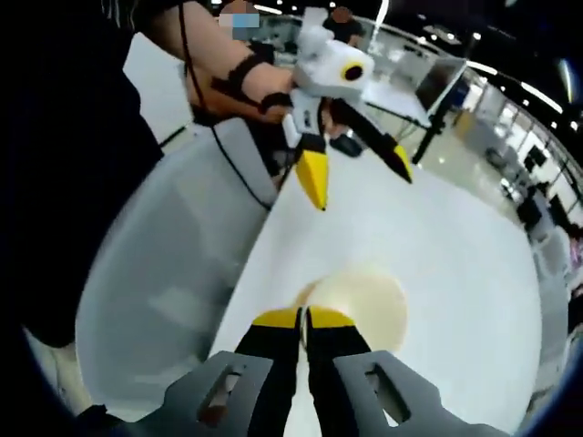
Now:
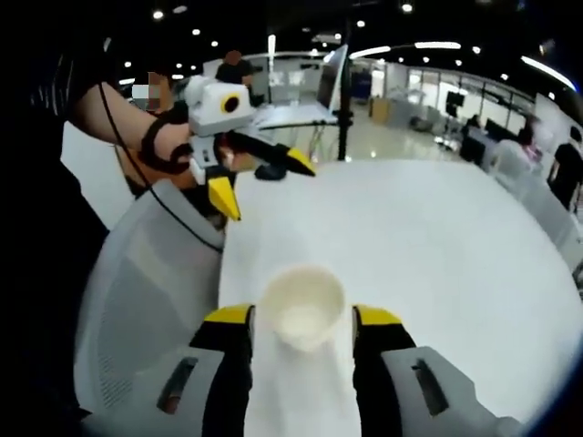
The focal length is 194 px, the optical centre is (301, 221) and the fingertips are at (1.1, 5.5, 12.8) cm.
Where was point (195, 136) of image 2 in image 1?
[298, 89]
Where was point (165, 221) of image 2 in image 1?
[221, 165]
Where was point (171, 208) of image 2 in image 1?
[231, 156]
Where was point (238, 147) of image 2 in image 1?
[341, 119]
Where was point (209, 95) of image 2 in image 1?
[332, 52]
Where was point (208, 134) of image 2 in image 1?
[316, 94]
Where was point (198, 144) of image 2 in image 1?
[299, 100]
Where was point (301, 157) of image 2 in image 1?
[405, 159]
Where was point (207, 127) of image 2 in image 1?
[318, 87]
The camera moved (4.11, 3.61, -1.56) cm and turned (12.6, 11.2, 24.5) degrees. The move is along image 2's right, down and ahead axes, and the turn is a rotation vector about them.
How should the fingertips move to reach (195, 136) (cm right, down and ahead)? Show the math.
In image 1: (298, 89)
Lens distortion: too large to triangulate
Estimated depth: about 20.8 cm
Right of the camera: about -14.0 cm
Down from the camera: about -11.2 cm
Offset = (right, down, depth) - fingertips = (-14.0, -11.2, 20.8) - (1.1, 5.5, 12.8) = (-15.1, -16.7, 8.0) cm
Would the fingertips close on that exact spot? no
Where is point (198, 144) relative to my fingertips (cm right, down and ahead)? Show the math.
In image 1: (299, 100)
Lens distortion: too large to triangulate
Estimated depth: about 20.5 cm
Right of the camera: about -13.1 cm
Down from the camera: about -9.8 cm
Offset = (right, down, depth) - fingertips = (-13.1, -9.8, 20.5) - (1.1, 5.5, 12.8) = (-14.2, -15.3, 7.7) cm
Would the fingertips close on that exact spot? no
